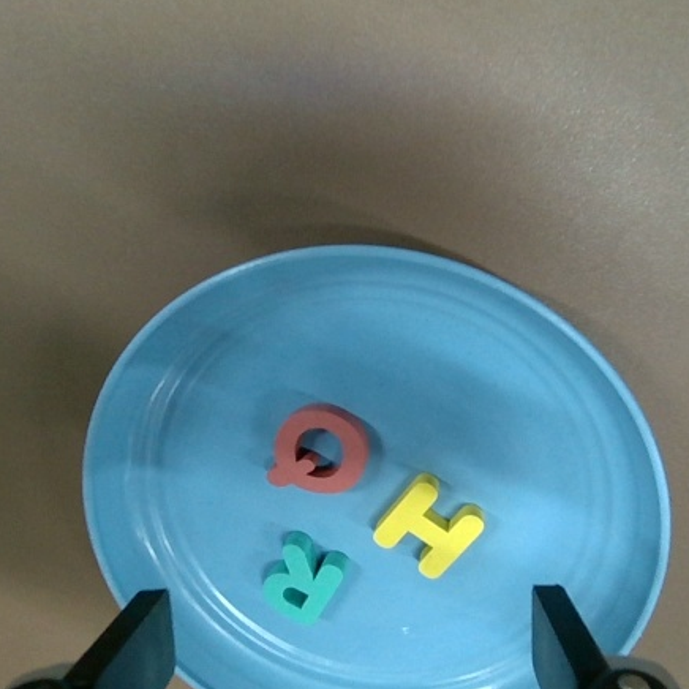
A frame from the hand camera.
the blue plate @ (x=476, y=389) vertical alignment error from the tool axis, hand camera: 4.9cm up.
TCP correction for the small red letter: 2.2cm to the left; 2.2cm up.
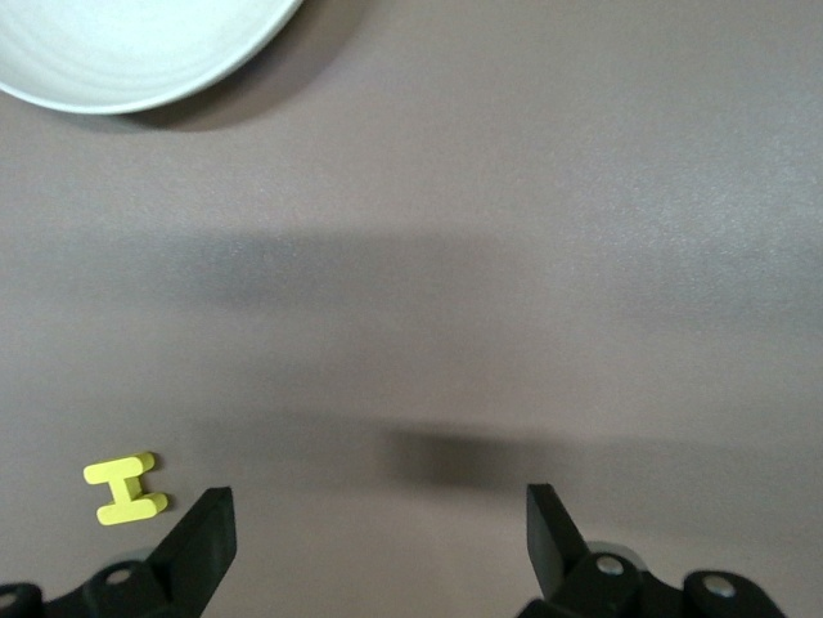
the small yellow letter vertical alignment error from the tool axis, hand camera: 3.6cm down.
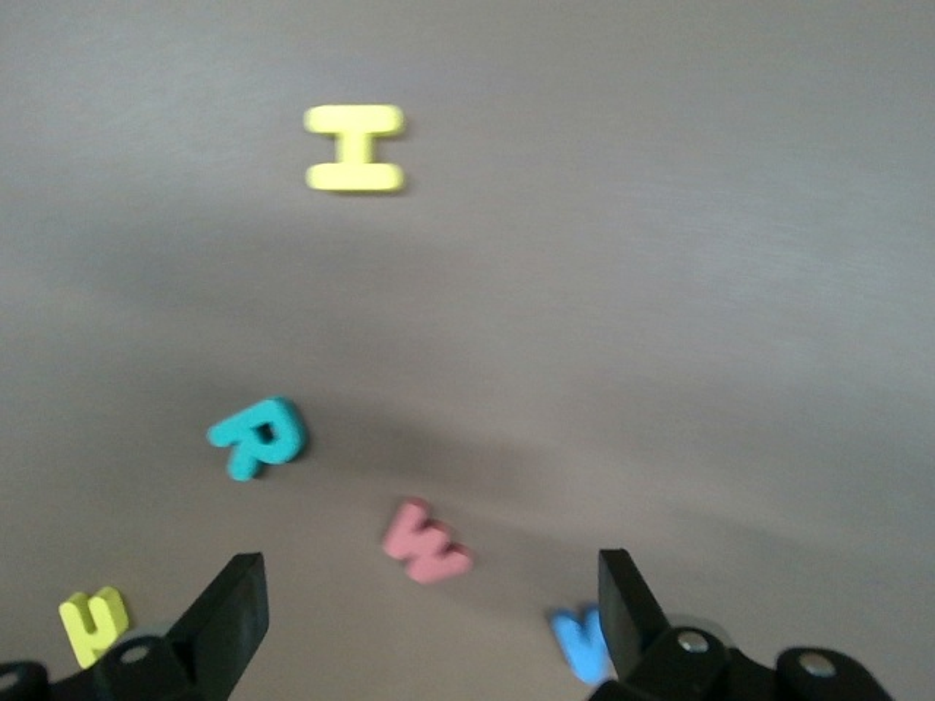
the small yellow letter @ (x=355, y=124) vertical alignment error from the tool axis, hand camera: 13.7cm up.
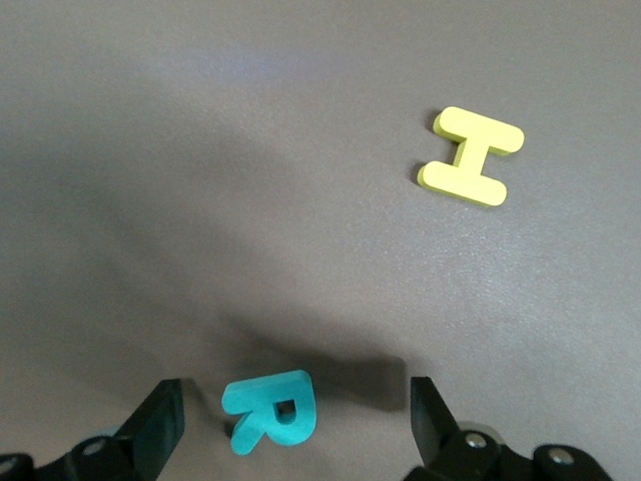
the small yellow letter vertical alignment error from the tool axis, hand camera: 10.1cm up.
